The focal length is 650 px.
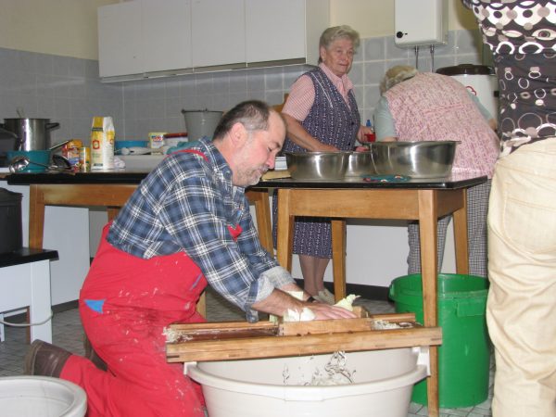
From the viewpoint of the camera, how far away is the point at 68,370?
1832 mm

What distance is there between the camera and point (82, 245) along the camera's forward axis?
11.8ft

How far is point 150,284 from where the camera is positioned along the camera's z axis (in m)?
1.72

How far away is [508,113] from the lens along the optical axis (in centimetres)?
141

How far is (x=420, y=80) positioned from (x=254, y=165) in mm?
1250

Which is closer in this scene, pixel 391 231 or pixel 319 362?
pixel 319 362

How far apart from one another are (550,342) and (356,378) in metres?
0.48

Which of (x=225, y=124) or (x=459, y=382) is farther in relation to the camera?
(x=459, y=382)

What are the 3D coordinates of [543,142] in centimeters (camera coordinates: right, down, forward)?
(54, -14, 132)

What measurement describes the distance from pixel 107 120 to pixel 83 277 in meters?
0.95

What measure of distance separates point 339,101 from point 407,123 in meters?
0.74

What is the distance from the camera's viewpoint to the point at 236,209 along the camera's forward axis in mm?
1885

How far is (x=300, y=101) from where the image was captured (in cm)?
331

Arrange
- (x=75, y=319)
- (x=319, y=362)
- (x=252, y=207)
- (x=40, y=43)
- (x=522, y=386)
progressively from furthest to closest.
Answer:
1. (x=40, y=43)
2. (x=252, y=207)
3. (x=75, y=319)
4. (x=319, y=362)
5. (x=522, y=386)

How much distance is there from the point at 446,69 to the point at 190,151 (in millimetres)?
2397

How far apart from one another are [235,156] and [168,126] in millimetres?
3696

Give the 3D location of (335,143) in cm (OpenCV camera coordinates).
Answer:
(31, -35, 343)

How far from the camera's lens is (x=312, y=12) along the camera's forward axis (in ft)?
14.0

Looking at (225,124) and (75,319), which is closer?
(225,124)

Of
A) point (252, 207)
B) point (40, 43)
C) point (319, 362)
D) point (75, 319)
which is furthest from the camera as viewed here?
point (40, 43)

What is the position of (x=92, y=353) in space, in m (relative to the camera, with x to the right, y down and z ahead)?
(-0.59, 0.46, 2.04)

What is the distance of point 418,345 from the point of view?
143 cm

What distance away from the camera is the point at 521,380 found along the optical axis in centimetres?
132
